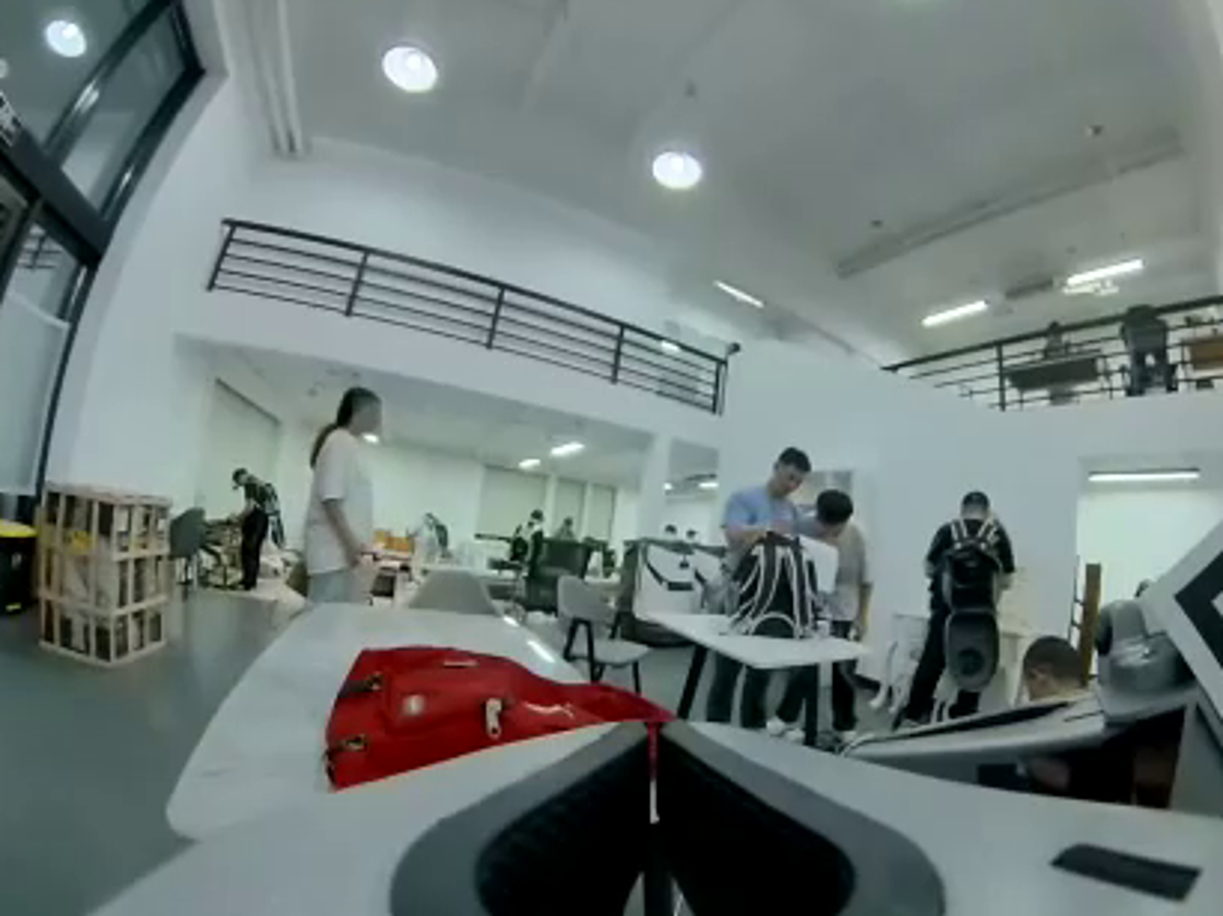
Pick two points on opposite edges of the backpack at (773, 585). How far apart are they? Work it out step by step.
Actual size ≈ 32.1 cm
Edge pixels: (734, 584), (814, 588)
Size in pixels = √((814 − 734)² + (588 − 584)²) = 80 px
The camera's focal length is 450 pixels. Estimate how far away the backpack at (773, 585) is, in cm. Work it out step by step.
Distance = focal length × actual size ÷ size in pixels = 450 × 32.1 ÷ 80 = 180.6 cm
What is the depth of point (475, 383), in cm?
449.6
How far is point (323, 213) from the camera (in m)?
3.621
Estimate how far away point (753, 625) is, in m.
1.704
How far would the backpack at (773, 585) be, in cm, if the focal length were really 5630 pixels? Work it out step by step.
Distance = focal length × actual size ÷ size in pixels = 5630 × 32.1 ÷ 80 = 2259.0 cm
